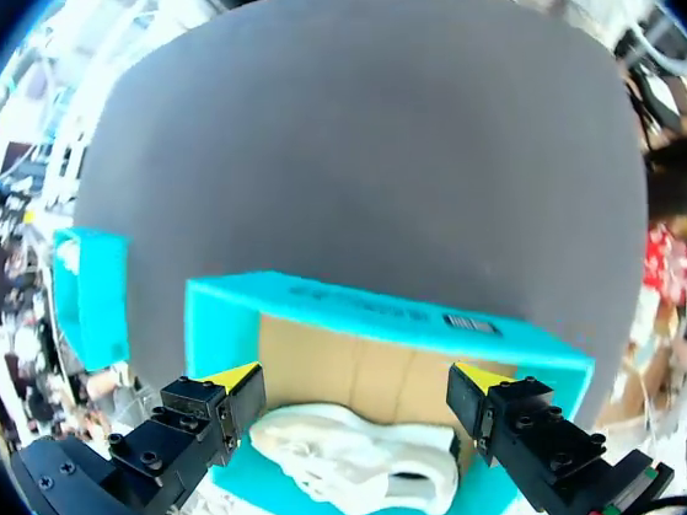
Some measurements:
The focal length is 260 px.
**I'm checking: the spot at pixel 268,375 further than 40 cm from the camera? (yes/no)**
No.

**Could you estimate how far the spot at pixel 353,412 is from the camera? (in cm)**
The spot at pixel 353,412 sits about 31.0 cm away.

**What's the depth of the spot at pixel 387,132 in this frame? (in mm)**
I'd say 307 mm.

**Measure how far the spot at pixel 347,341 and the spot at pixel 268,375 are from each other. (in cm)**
About 13.6 cm.

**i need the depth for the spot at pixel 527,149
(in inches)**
10.2 in or so.

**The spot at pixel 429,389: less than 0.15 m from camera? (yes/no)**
No.

